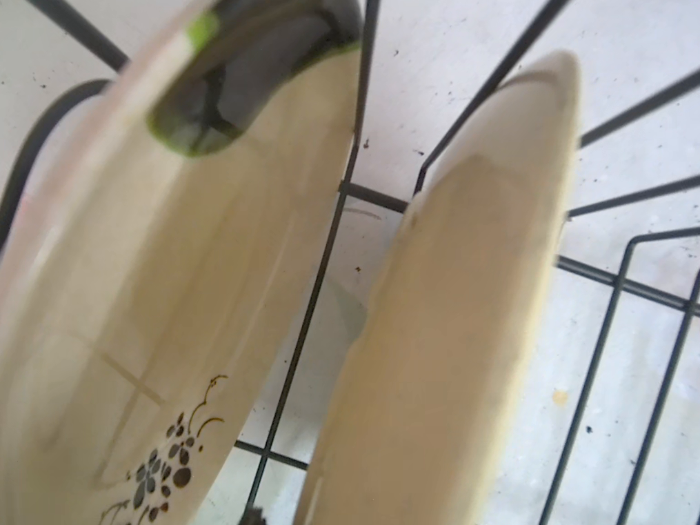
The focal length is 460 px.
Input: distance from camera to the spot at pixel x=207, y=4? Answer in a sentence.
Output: I'd estimate 62 millimeters.
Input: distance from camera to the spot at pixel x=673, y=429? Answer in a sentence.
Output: I'd estimate 196 millimeters.
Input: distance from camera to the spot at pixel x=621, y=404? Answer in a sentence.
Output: I'd estimate 195 millimeters.
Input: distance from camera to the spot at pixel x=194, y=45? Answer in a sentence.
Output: I'd estimate 62 millimeters.
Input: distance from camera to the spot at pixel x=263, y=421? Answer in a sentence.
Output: I'd estimate 195 millimeters.
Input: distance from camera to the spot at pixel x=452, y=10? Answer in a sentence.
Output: I'd estimate 200 millimeters.
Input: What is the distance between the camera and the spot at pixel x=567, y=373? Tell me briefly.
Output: Depth: 195 millimeters.
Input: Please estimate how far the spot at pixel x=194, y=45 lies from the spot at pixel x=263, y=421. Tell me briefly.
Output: Somewhere around 162 millimeters.
